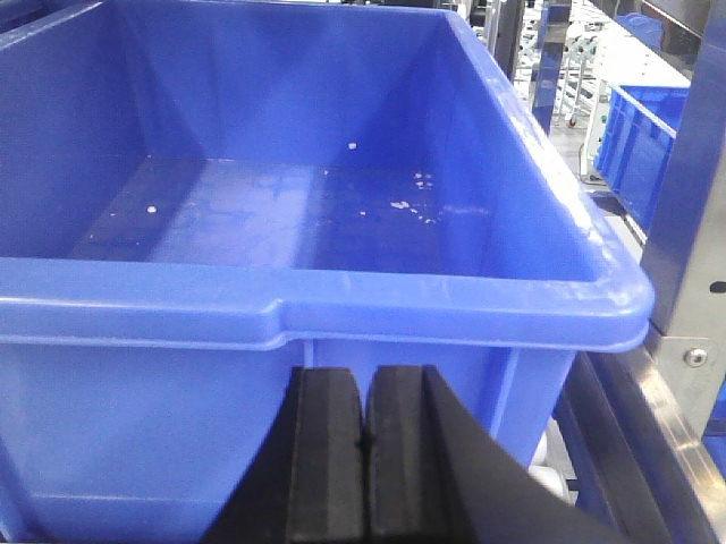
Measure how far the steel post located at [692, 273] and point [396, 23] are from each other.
14.4in
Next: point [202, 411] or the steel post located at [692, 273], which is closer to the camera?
Point [202, 411]
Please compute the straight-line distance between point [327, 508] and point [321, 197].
20.0in
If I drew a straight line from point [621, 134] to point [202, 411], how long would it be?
40.2in
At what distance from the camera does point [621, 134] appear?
41.0in
